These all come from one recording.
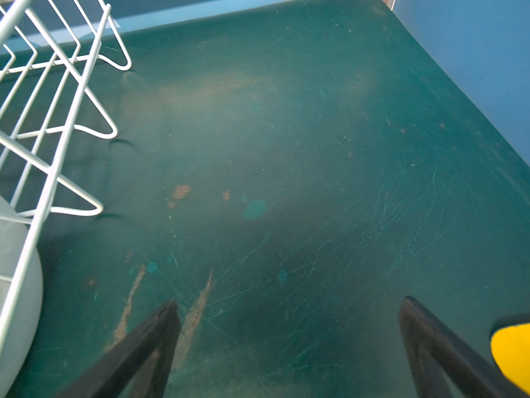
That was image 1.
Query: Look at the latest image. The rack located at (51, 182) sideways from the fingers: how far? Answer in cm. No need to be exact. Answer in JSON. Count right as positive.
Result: {"right_cm": -14}
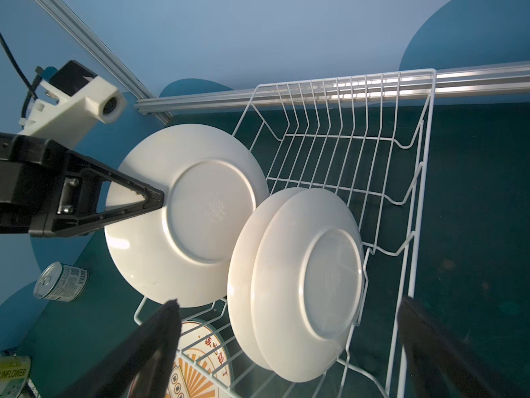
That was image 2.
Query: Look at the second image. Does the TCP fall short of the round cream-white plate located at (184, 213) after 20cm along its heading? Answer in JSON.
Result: {"value": false}
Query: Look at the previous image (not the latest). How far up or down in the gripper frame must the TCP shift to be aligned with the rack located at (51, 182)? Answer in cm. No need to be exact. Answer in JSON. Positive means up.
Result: {"up_cm": 3}
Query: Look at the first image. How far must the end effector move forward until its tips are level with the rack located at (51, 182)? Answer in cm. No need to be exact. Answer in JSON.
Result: {"value_cm": 6}
